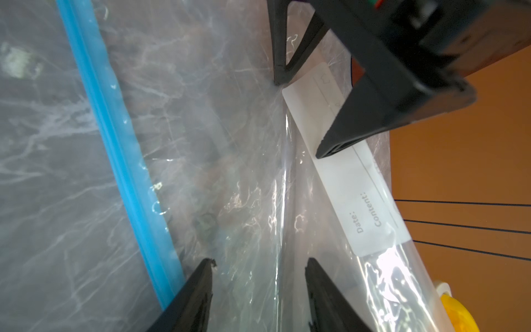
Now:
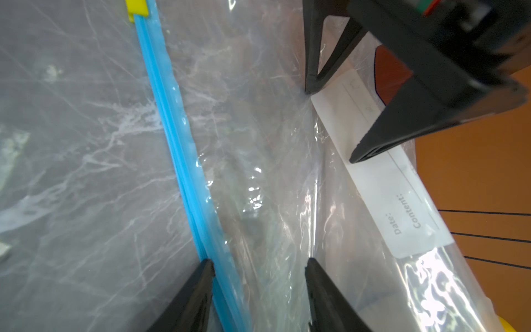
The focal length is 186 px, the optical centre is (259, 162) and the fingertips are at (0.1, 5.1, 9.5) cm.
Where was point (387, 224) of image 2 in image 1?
[350, 223]
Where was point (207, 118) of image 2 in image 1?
[157, 116]
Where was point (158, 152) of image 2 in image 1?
[94, 156]
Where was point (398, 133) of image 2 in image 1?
[355, 132]
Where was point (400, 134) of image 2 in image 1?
[357, 133]
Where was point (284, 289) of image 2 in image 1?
[248, 291]
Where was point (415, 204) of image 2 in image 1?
[377, 203]
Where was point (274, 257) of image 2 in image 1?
[237, 260]
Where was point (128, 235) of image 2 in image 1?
[56, 253]
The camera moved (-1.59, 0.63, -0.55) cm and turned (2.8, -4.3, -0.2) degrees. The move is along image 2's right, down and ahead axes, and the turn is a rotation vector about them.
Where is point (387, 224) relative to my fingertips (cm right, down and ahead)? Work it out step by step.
Match in image 1: (350, 223)
Lens distortion: small
Without the rotation = (350, 223) rotated by (-2.8, 4.3, 0.2) degrees = (370, 236)
Parallax in x = 370 - 387 = -17 px
Pixels from centre = 370 - 259 = 111 px
Depth = (focal length × move right - pixels from centre × move ahead) / parallax = (186 × (-1.59) - 111 × (-0.55)) / (-17) = (-295.74 - (-61.05)) / (-17) = -234.69 / (-17) = 13.8 cm
Right of the camera ≈ 9.5 cm
Down from the camera ≈ 4.3 cm
From the fingertips = (right, down, depth) - fingertips = (9.5, 4.3, 13.8) - (0.1, 5.1, 9.5) = (9.4, -0.8, 4.3) cm
If I closed now, would that point be between the fingertips? no
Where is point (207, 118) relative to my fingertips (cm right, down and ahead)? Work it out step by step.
Match in image 1: (157, 116)
Lens distortion: small
Without the rotation = (157, 116) rotated by (-2.8, 4.3, 0.2) degrees = (176, 127)
Parallax in x = 176 - 207 = -31 px
Pixels from centre = 176 - 259 = -83 px
Depth = (focal length × move right - pixels from centre × move ahead) / parallax = (186 × (-1.59) - (-83) × (-0.55)) / (-31) = (-295.74 - 45.65) / (-31) = -341.39 / (-31) = 11.0 cm
Right of the camera ≈ -3.1 cm
Down from the camera ≈ -2.4 cm
From the fingertips = (right, down, depth) - fingertips = (-3.1, -2.4, 11.0) - (0.1, 5.1, 9.5) = (-3.2, -7.5, 1.5) cm
If I closed now, would that point be between the fingertips? no
